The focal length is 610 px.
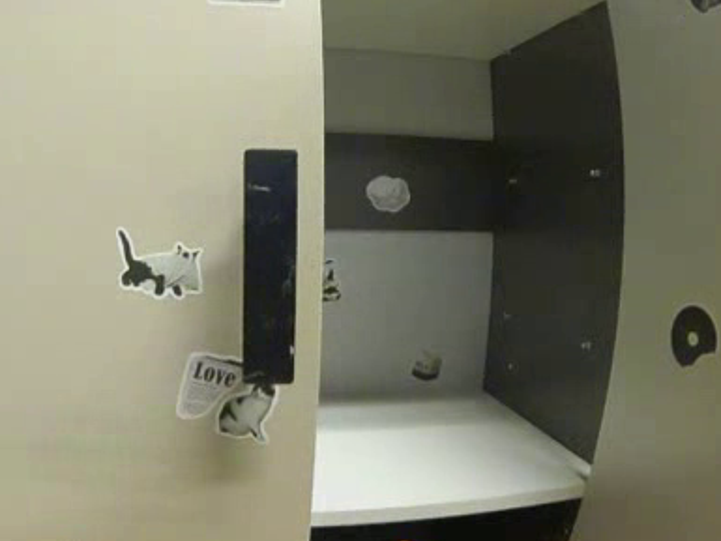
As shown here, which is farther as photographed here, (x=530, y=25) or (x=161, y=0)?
(x=530, y=25)

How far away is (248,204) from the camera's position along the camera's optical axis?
0.31 m

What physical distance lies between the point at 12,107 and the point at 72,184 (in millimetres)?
71

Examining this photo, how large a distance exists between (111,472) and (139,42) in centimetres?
31.9

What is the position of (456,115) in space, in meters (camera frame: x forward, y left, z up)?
(0.681, -0.118, 0.205)

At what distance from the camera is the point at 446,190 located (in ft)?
2.26

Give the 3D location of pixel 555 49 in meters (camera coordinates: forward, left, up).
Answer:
(0.524, -0.197, 0.237)

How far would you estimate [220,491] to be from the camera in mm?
367

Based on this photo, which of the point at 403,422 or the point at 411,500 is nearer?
the point at 411,500

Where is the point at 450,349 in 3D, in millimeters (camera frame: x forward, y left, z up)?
(713, -111, -106)

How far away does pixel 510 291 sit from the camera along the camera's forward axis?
26.01 inches

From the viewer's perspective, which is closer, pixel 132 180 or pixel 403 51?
pixel 132 180

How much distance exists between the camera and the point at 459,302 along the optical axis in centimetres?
70.8

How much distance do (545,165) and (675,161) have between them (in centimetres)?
21.8

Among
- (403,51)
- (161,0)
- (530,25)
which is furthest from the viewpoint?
(403,51)

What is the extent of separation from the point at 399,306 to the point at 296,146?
1.228 feet

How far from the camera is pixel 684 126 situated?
0.34m

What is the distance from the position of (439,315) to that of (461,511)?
0.32m

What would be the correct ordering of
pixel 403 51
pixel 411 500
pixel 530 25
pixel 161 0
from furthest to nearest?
pixel 403 51
pixel 530 25
pixel 411 500
pixel 161 0

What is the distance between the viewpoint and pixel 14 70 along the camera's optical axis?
0.31 m

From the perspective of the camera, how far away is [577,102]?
0.50 m

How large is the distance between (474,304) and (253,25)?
47.4cm

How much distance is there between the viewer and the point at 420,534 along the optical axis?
666 mm
